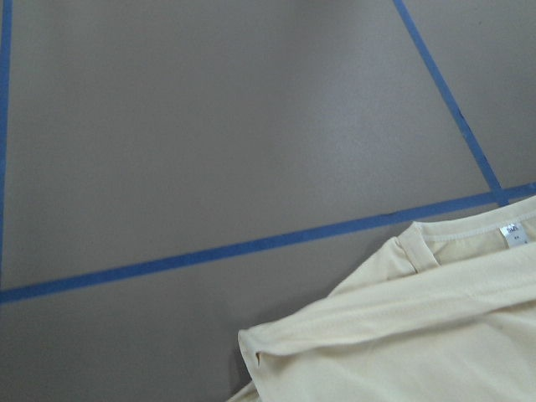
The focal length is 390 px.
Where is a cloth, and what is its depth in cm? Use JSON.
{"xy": [432, 322], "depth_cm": 27.4}
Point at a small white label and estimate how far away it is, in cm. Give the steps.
Location: (514, 234)
Edge pixels: (510, 225), (518, 245)
Apparent size = sqrt((518 - 510)**2 + (245 - 225)**2) = 22 px
Physical size ~ 1.7 cm
Depth = focal length * physical size / apparent size = 390 * 1.7 / 22 = 30.1 cm
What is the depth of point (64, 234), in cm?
30.1
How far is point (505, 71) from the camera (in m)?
0.373
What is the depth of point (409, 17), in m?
0.400
